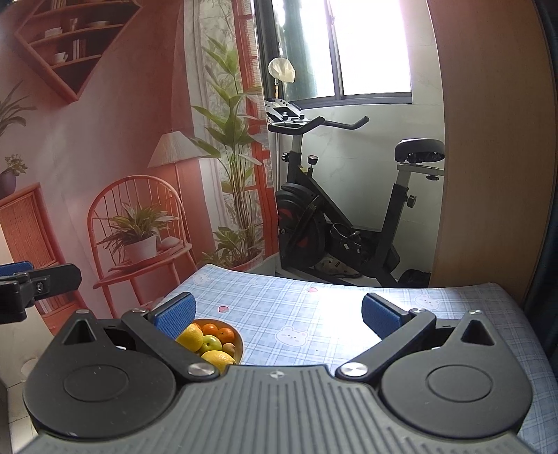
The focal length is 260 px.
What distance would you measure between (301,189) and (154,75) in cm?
82.0

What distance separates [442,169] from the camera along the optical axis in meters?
0.755

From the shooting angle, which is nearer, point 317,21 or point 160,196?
point 160,196

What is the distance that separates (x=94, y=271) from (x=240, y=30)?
3.728 ft

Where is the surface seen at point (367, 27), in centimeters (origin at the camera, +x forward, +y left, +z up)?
(106.5, -50.4, 111.7)

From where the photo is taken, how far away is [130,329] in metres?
0.072

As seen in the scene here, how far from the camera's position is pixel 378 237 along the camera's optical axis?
104.0 centimetres

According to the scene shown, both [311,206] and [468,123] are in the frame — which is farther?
[311,206]

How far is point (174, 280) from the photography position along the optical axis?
3.188 ft

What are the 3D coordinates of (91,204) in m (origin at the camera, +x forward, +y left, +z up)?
(0.697, 0.598, 0.084)

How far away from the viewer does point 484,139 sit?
408 mm

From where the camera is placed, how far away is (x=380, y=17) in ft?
3.258

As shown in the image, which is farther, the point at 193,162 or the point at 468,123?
the point at 193,162

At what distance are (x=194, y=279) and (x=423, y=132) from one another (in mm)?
1078

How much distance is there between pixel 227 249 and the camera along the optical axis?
3.702ft

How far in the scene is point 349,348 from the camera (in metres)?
0.411

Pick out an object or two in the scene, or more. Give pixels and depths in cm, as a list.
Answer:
- tablecloth (314, 314): 50.7 cm

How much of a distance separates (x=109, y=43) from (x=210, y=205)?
75.6 centimetres
